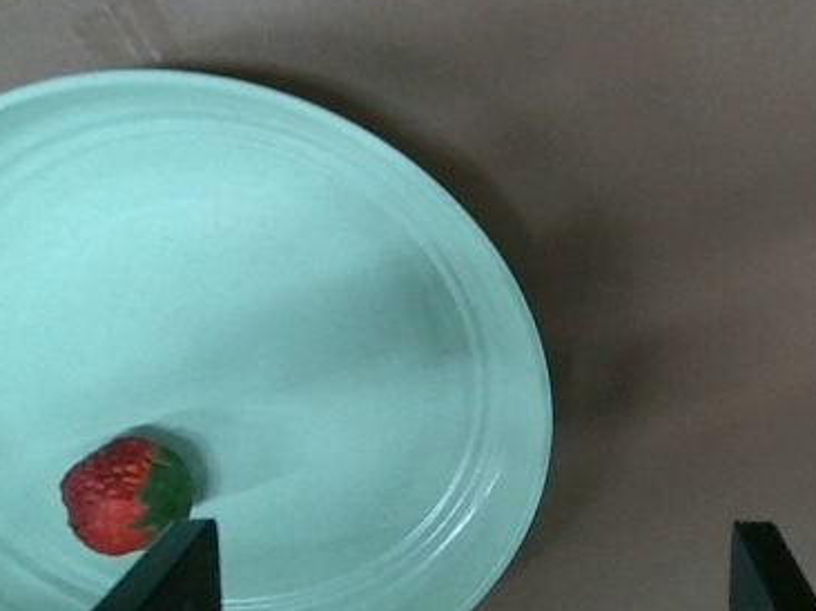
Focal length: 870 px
- To centre the strawberry near [132, 487] in the frame, would a left or right pan of the camera help?
= left
- In the picture, is moving to the strawberry near [132, 487] from the centre a move away from or towards the left edge?
= towards
